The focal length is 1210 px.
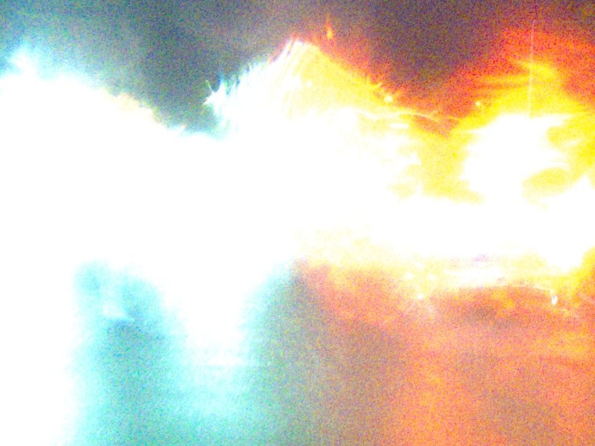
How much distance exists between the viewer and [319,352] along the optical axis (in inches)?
414

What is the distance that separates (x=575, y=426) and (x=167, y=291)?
8.47 metres

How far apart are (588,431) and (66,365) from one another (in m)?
4.27

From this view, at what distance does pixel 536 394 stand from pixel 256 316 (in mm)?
4841

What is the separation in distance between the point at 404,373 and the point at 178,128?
64325mm

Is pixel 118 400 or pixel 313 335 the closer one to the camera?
pixel 118 400

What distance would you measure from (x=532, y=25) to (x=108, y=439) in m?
25.8

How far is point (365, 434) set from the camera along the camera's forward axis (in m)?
7.24

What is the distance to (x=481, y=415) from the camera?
7901 mm

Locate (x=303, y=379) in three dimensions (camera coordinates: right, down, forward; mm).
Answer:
(43, 1106, 9054)

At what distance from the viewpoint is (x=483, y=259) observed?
42.0 feet

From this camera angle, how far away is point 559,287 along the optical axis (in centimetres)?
1277

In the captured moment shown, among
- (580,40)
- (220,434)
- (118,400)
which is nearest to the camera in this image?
(220,434)

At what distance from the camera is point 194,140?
7292 cm

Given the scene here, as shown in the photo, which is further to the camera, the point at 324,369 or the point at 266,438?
the point at 324,369

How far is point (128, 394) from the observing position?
8432 millimetres

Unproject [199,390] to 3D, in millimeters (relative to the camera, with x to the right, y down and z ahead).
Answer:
(-695, 1128, 8627)

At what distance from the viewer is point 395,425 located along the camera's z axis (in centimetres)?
746

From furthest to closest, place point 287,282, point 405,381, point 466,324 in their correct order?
1. point 287,282
2. point 466,324
3. point 405,381

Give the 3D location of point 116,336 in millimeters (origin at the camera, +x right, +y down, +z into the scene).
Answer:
(-1658, 988, 11180)

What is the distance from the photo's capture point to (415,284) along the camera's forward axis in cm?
1276

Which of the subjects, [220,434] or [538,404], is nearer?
[220,434]

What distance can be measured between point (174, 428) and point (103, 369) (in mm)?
2222
